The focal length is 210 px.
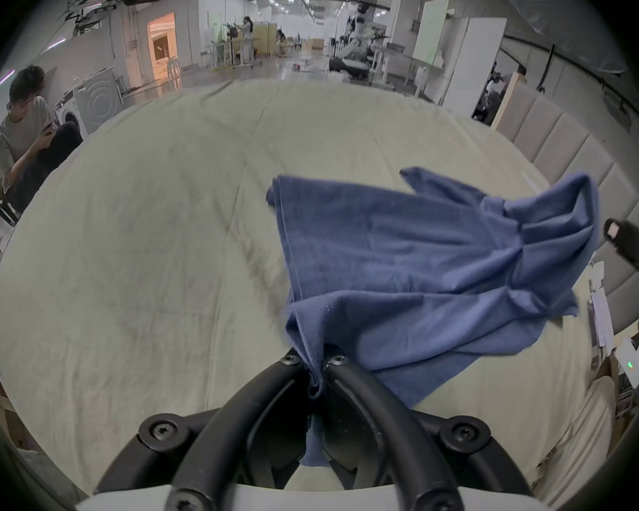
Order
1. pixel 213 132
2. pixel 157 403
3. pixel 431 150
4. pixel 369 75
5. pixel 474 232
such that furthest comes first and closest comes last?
1. pixel 369 75
2. pixel 431 150
3. pixel 213 132
4. pixel 474 232
5. pixel 157 403

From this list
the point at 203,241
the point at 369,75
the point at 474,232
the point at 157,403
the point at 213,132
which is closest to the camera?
the point at 157,403

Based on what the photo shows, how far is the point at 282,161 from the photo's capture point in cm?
27.8

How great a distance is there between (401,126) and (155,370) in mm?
624

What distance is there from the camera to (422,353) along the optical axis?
14.5 cm

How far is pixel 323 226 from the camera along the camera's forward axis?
0.211 m

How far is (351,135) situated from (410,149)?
121 mm

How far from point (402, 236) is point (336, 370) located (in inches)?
6.43

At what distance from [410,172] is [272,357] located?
0.315 m

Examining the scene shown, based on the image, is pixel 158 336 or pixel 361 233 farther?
pixel 361 233

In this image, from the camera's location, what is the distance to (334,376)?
0.079 metres

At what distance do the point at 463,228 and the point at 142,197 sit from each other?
0.441 m

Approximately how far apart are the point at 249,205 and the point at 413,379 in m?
0.237

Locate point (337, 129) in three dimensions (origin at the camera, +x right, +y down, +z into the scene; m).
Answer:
(0.037, -0.248, 0.362)

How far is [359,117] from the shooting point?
41.9 cm

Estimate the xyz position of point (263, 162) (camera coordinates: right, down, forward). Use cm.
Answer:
(-8.0, -13.3, 27.2)

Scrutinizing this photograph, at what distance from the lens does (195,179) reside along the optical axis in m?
0.244

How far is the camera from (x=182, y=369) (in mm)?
128

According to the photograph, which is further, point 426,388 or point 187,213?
point 187,213

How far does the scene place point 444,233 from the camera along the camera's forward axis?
216mm

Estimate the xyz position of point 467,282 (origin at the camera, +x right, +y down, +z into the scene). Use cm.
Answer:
(14.9, 2.7, 17.6)

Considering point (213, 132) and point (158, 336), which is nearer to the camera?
point (158, 336)

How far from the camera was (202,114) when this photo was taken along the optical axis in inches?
15.01
